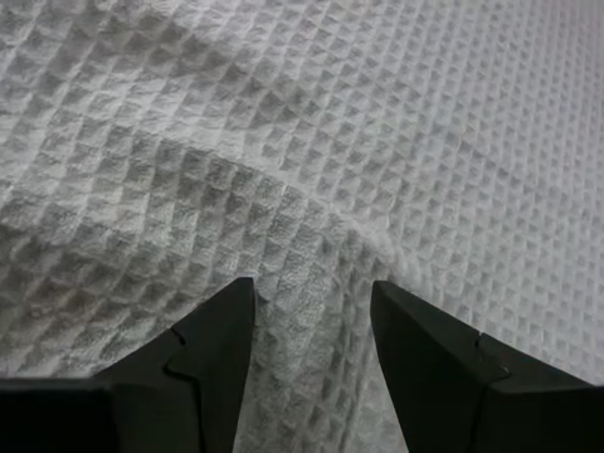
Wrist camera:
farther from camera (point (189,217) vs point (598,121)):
Point (598,121)
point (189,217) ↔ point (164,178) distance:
1.2 centimeters
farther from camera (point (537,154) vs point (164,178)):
Point (537,154)
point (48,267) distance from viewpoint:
8.8 centimeters
